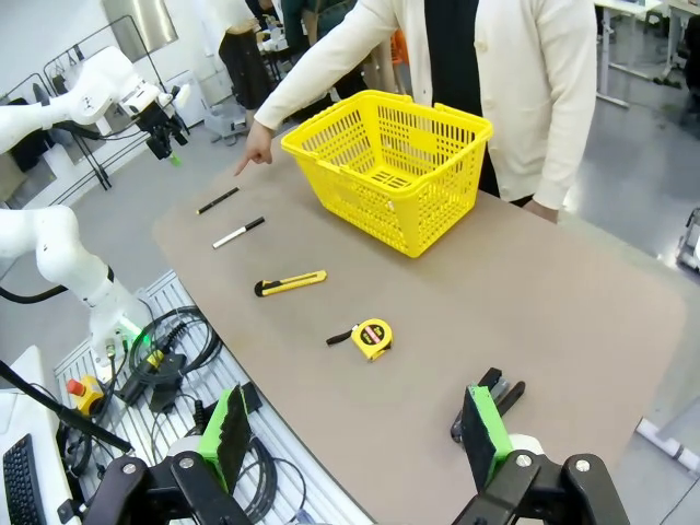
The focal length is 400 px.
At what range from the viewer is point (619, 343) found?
1.671 ft

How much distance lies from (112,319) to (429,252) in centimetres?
77.7

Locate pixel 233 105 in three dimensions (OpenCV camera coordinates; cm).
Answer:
(-115.1, -162.8, 356.5)

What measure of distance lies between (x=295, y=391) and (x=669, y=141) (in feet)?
10.298

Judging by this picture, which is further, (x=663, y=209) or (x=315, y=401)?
(x=663, y=209)

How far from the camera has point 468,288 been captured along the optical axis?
2.138 feet

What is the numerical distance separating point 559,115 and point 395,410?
1.927ft

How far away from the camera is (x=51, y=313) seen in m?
2.387

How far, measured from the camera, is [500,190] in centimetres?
84.7

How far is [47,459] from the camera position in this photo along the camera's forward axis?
2.199 ft

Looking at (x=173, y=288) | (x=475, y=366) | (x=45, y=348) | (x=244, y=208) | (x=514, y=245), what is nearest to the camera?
(x=475, y=366)

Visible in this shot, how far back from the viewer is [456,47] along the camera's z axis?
69.2 cm

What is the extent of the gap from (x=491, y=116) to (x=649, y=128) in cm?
266.7

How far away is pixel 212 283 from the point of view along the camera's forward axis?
0.809 meters

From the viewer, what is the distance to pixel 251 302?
2.454 feet

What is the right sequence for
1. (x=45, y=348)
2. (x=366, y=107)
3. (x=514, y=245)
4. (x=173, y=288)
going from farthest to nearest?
(x=45, y=348) → (x=173, y=288) → (x=366, y=107) → (x=514, y=245)

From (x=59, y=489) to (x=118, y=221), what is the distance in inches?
111.80

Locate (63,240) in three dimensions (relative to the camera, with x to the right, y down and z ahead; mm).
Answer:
(-623, -66, 703)

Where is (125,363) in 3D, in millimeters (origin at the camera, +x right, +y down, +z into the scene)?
(-565, 234, 867)

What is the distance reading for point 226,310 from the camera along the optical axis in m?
0.749

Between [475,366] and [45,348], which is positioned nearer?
[475,366]

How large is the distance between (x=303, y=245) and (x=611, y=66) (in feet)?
13.436

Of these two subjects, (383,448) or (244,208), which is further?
(244,208)
